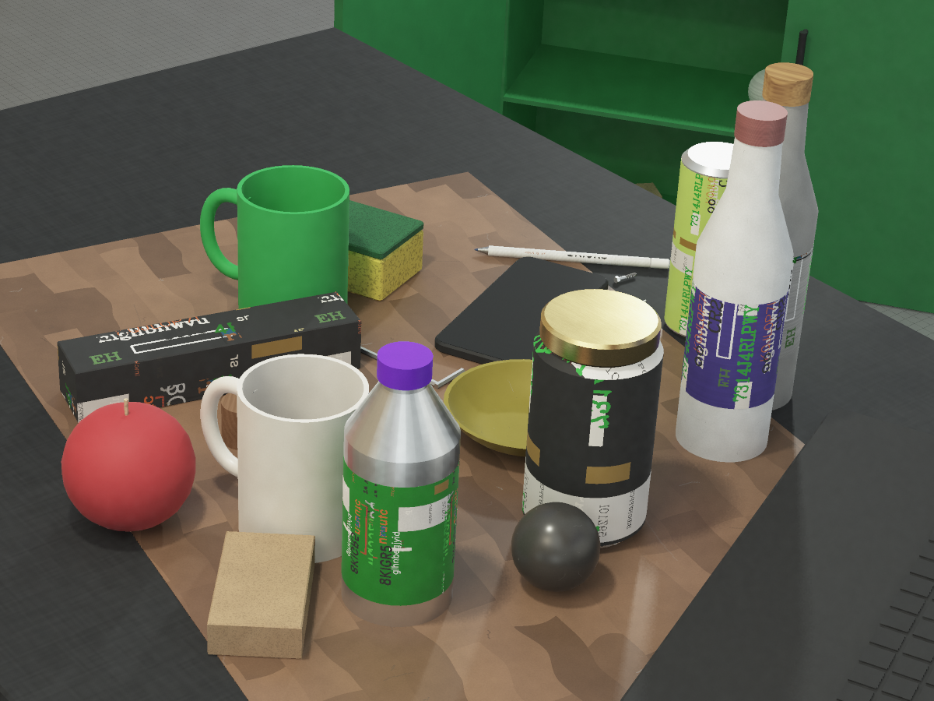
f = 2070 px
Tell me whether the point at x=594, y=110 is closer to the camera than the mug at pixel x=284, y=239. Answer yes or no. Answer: no
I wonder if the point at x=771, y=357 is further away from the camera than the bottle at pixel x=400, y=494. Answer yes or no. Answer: yes
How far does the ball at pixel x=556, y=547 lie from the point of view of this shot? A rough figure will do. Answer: 4 feet
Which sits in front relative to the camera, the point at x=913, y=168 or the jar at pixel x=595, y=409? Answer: the jar at pixel x=595, y=409
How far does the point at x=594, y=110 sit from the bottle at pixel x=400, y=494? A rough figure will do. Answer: 7 feet
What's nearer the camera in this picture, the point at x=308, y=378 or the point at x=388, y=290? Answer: the point at x=308, y=378
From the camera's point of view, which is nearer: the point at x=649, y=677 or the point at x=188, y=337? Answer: the point at x=649, y=677
